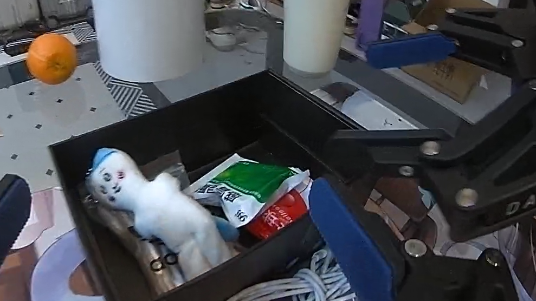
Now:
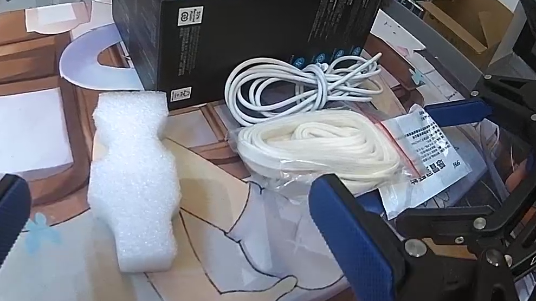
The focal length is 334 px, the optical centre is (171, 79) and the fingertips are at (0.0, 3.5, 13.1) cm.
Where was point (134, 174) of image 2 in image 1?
out of view
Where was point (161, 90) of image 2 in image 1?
out of view
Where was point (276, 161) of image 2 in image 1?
out of view
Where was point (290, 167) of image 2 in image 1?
out of view
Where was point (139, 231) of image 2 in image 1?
out of view
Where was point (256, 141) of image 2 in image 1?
out of view
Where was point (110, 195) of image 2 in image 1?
out of view
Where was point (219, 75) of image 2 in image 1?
out of view
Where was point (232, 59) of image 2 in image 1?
[214, 299]
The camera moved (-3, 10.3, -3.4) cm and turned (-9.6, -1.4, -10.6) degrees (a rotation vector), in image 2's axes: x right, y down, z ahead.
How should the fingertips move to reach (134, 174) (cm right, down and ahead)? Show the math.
In image 1: out of view, so can't triangulate
Depth by eye ≈ 13.8 cm
Right of the camera = (x - centre x) · depth / focal length = (134 - 171) · 13.8 / 334 = -1.5 cm
Down from the camera = (y - centre y) · depth / focal length = (174 - 79) · 13.8 / 334 = 3.9 cm
Offset = (right, down, depth) - fingertips = (-1.5, 3.9, 13.8) - (0.0, 3.5, 13.1) = (-1.5, 0.4, 0.7) cm
Would the fingertips close on that exact spot? maybe
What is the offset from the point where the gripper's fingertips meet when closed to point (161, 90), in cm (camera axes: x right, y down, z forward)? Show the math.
In image 1: out of view, so can't triangulate
Depth by eye ≈ 18.6 cm
Right of the camera = (x - centre x) · depth / focal length = (161 - 171) · 18.6 / 334 = -0.6 cm
Down from the camera = (y - centre y) · depth / focal length = (90 - 79) · 18.6 / 334 = 0.6 cm
Offset = (right, down, depth) - fingertips = (-0.6, 0.6, 18.6) - (0.0, 3.5, 13.1) = (-0.6, -2.9, 5.5) cm
Would the fingertips close on that exact spot? no
